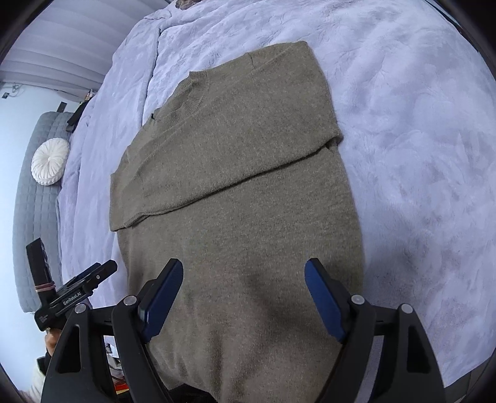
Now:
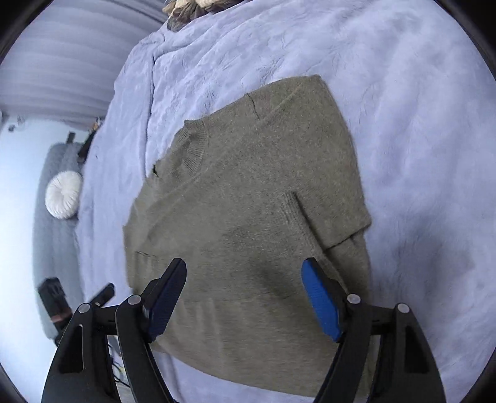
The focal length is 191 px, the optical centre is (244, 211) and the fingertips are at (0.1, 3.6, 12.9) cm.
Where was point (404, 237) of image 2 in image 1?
[373, 147]
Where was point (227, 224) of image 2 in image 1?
[219, 145]
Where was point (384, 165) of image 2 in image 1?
[353, 100]
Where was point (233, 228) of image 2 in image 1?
[224, 147]
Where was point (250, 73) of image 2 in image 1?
[251, 40]
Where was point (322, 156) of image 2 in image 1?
[303, 90]
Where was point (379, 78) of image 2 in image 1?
[354, 49]
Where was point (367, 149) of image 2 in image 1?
[339, 90]
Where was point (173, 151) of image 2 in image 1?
[174, 97]
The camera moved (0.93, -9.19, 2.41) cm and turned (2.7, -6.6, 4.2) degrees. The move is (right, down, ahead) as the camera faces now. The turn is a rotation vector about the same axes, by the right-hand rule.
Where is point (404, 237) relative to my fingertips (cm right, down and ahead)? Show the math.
Match in image 1: (373, 147)
Lens distortion: too large to triangulate
Depth by eye ≈ 11.5 cm
Right of the camera ≈ 13.2 cm
Down from the camera ≈ 2.2 cm
From the fingertips = (right, down, depth) - fingertips = (13.2, 2.2, 11.5) - (0.1, 3.6, 12.9) = (13.1, -1.4, -1.4) cm
If I closed now, would that point be between the fingertips? no
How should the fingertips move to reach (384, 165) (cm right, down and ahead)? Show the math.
Match in image 1: (353, 100)
Lens distortion: too large to triangulate
Depth by eye ≈ 13.0 cm
Right of the camera ≈ 12.2 cm
Down from the camera ≈ -4.0 cm
From the fingertips = (right, down, depth) - fingertips = (12.2, -4.0, 13.0) - (0.1, 3.6, 12.9) = (12.1, -7.6, 0.1) cm
If I closed now, would that point be between the fingertips? no
